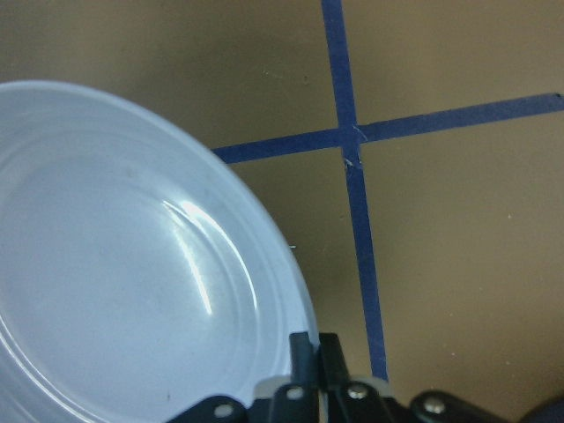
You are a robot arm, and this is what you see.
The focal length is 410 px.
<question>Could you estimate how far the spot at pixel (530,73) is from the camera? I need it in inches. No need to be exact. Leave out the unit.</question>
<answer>8</answer>
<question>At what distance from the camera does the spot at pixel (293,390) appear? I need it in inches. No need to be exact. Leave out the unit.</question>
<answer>4</answer>
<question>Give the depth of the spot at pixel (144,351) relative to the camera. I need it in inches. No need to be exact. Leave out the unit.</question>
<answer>8</answer>
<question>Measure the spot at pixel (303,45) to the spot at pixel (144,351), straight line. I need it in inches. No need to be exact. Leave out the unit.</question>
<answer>7</answer>
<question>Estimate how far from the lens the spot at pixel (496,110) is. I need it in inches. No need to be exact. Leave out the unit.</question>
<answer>8</answer>
